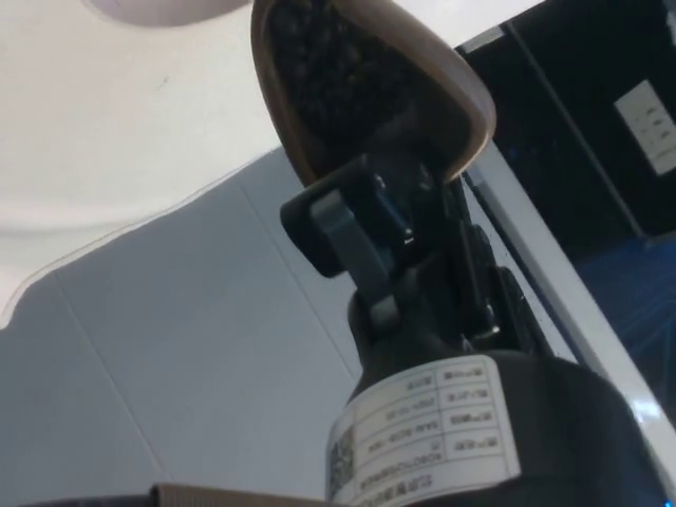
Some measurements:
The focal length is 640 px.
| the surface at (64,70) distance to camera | 36.4 centimeters |
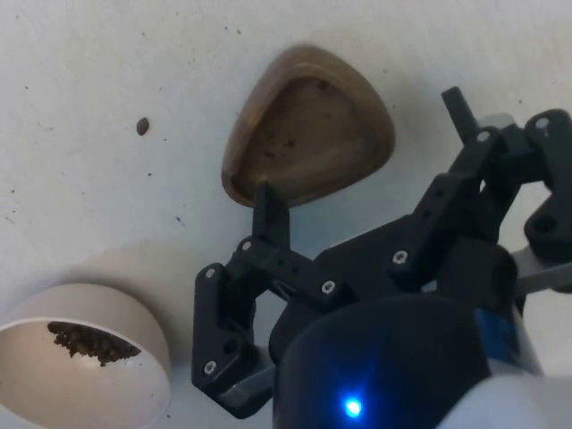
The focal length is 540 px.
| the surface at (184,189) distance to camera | 31.5 centimeters |
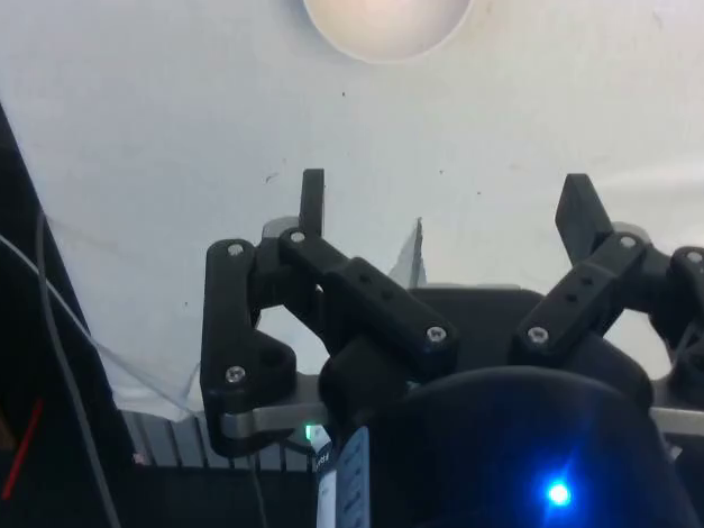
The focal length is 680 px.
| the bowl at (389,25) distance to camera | 51.5 centimeters |
